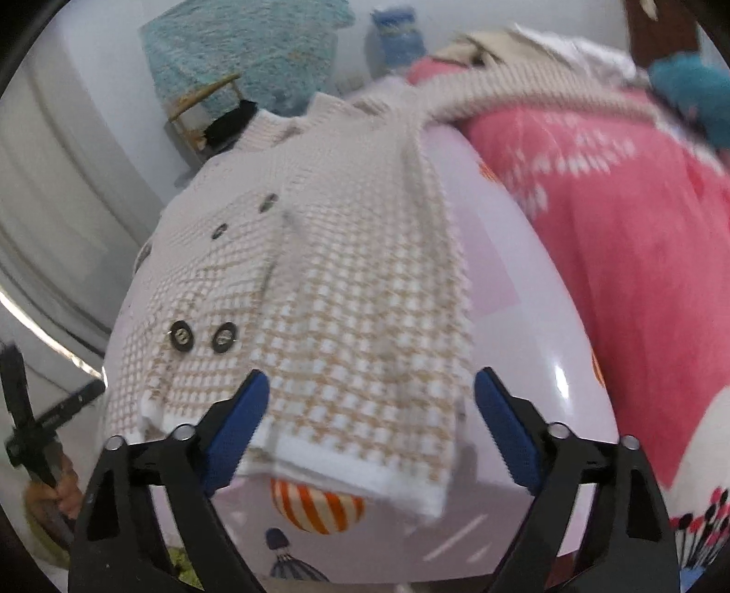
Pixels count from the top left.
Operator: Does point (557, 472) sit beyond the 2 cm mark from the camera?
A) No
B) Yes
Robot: B)
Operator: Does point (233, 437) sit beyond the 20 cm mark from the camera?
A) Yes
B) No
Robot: B)
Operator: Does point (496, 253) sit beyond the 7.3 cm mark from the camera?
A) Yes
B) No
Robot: A)
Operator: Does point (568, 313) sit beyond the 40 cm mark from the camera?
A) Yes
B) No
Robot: B)
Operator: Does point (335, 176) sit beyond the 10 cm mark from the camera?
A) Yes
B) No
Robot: A)
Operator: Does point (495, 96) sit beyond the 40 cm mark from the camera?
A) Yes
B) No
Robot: B)
